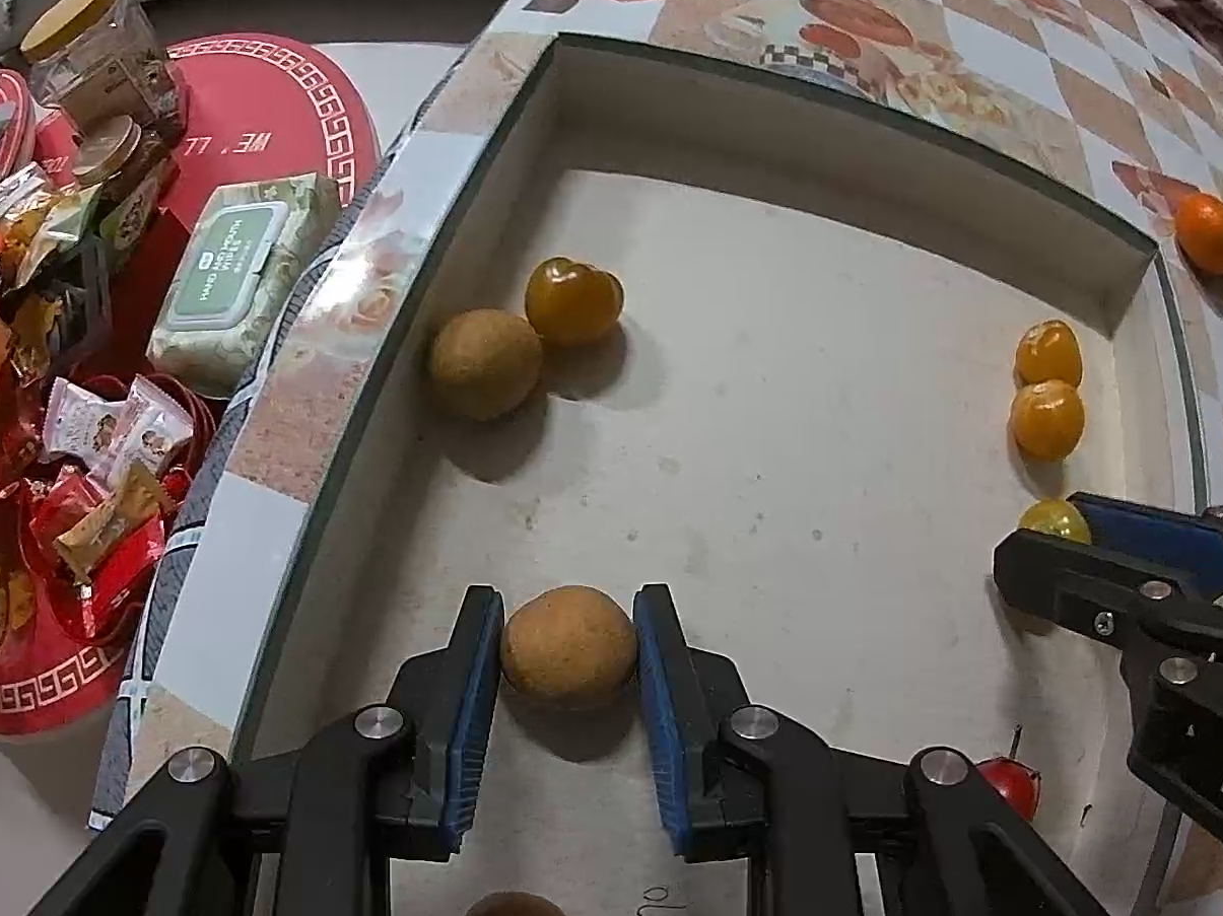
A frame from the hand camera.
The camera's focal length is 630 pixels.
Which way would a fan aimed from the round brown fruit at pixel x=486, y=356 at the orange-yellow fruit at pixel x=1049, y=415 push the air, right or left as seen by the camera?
right
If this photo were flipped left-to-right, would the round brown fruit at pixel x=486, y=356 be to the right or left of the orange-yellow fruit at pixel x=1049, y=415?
right
